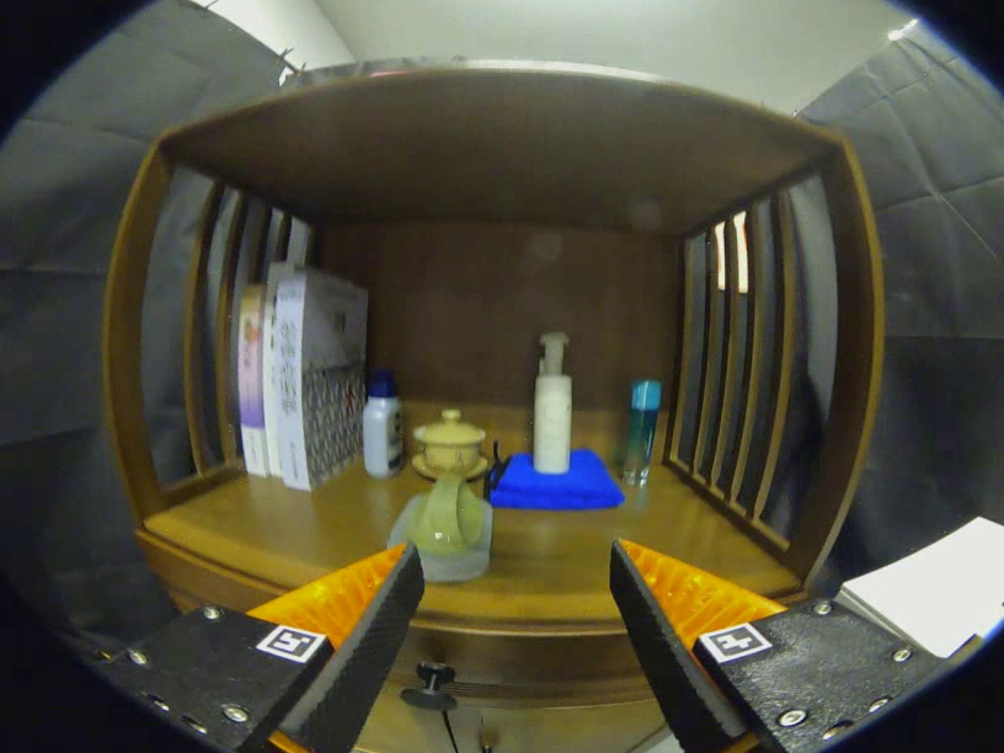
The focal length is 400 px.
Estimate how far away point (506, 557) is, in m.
0.283
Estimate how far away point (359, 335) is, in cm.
48.1
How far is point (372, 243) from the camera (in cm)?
50.8
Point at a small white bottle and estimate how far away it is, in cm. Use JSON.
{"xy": [382, 415], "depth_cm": 41.1}
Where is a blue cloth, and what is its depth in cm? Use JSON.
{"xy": [583, 489], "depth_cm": 38.7}
